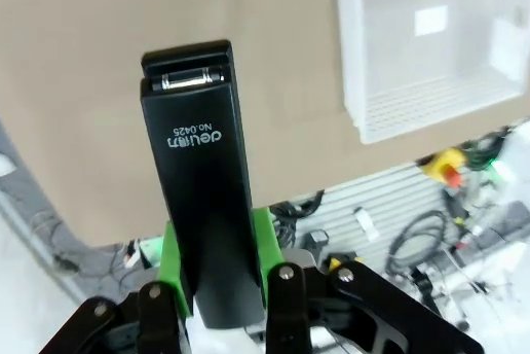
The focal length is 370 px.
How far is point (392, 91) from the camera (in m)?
0.47
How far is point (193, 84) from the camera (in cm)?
10.7
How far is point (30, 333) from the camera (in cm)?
144.9
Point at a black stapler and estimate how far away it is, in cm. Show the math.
Pixel: (200, 188)
Endpoints: (164, 193), (248, 181)
Size in pixels = √((248 - 164)² + (193 - 181)²) = 85 px
Real size ≈ 2.7 cm
Distance from the camera = focal length · real size / size in pixels = 370 · 2.7 / 85 = 11.8 cm
